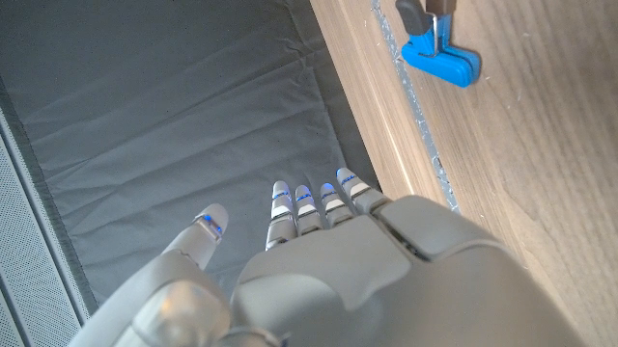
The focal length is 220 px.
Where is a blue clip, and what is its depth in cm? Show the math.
Location: (445, 61)
Opposite edges: (420, 35), (480, 61)
Size in the image = √((480 - 420)² + (61 - 35)²) = 65 px
Actual size ≈ 4.2 cm
Depth = focal length × actual size / size in the image = 220 × 4.2 / 65 = 14.2 cm
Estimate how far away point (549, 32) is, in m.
0.103
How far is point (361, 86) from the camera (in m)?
0.373
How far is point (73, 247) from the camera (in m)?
0.610
